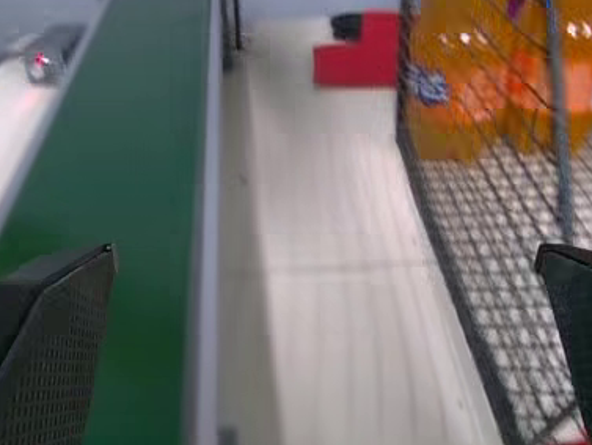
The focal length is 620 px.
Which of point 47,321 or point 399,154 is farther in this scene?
point 399,154

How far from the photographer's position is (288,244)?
0.355 meters

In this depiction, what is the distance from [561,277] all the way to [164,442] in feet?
0.383

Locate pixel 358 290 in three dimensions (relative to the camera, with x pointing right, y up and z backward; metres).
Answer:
(0.032, -0.035, -0.323)

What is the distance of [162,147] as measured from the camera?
1.005 ft

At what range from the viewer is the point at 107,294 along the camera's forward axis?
0.322 feet

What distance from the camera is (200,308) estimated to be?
0.692 feet

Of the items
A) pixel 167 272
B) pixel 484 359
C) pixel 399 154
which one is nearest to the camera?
pixel 167 272

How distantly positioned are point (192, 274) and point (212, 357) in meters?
0.040

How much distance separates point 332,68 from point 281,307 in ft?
0.936

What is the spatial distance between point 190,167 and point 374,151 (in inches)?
7.02

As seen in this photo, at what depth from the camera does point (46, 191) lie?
0.275 metres

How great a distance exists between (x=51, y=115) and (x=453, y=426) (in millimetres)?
262

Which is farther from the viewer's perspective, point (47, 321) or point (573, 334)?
point (573, 334)

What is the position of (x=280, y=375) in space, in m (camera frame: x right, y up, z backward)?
(-0.007, -0.068, -0.278)

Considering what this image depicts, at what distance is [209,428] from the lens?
0.567 ft

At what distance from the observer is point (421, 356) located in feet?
0.932

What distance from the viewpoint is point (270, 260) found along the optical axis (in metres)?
0.345

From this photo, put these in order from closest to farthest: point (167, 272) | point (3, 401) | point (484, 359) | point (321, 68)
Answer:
1. point (3, 401)
2. point (167, 272)
3. point (484, 359)
4. point (321, 68)

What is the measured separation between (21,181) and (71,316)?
227 millimetres

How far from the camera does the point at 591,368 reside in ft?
0.290

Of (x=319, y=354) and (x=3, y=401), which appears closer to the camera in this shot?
(x=3, y=401)

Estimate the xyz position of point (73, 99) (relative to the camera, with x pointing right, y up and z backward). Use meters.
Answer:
(-0.131, 0.072, -0.359)
